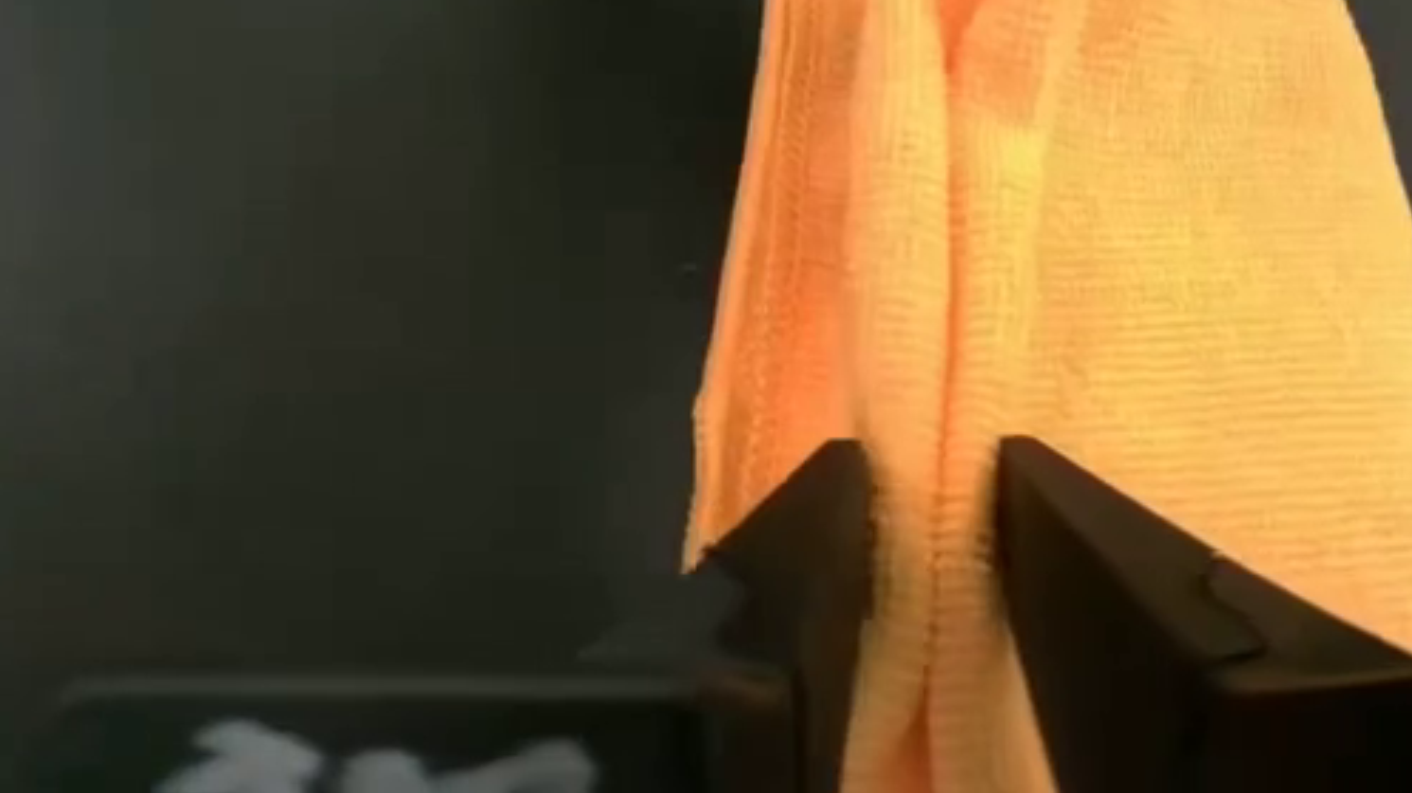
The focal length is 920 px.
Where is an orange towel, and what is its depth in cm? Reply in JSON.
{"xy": [924, 416], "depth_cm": 10.3}
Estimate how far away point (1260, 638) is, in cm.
6.1
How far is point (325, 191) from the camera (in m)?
0.146
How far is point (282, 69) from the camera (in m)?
0.153
